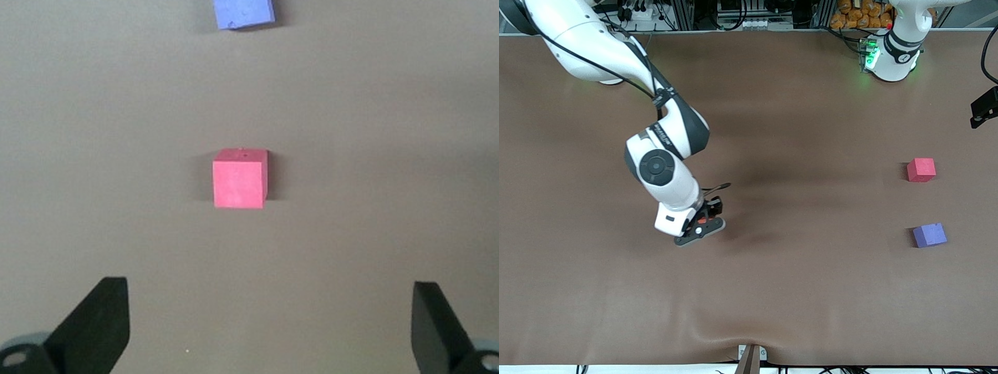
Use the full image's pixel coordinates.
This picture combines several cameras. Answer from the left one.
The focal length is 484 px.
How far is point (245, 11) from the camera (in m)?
0.544
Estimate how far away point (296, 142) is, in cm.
62.9
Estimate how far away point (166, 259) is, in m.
0.667
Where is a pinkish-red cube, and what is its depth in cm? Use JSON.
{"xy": [239, 178], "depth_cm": 58.3}
